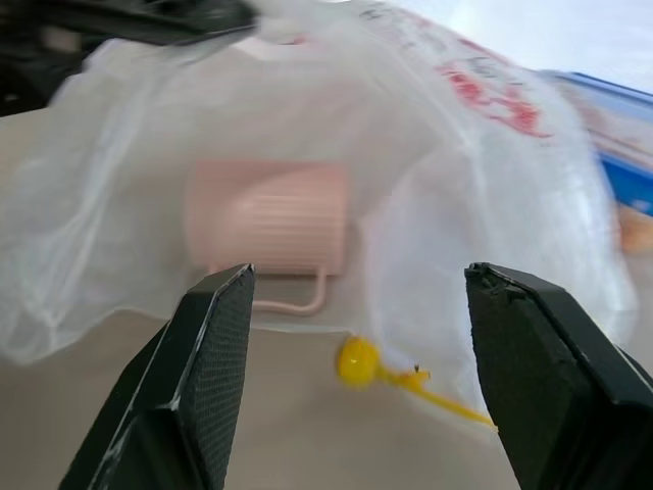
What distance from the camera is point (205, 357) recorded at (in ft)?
0.213

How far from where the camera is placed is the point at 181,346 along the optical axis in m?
0.063

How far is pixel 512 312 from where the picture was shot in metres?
0.075

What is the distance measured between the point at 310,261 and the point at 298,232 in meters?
0.021

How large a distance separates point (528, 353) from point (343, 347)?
15.1 cm

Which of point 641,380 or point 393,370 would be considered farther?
point 393,370

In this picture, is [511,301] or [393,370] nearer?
[511,301]

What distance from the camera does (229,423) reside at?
2.97 inches

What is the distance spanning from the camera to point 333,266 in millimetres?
244

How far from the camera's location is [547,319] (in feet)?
0.223

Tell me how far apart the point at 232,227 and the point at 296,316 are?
65 millimetres

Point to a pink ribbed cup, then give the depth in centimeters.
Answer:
(273, 221), 23.0 centimeters

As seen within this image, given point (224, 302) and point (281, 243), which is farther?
point (281, 243)

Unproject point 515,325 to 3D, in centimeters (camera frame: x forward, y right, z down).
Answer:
(7.3, 3.6, 1.5)

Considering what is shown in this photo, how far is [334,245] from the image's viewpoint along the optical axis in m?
0.236

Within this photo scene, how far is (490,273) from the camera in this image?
0.288 feet

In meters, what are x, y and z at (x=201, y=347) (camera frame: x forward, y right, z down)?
(0.064, -0.019, 0.016)
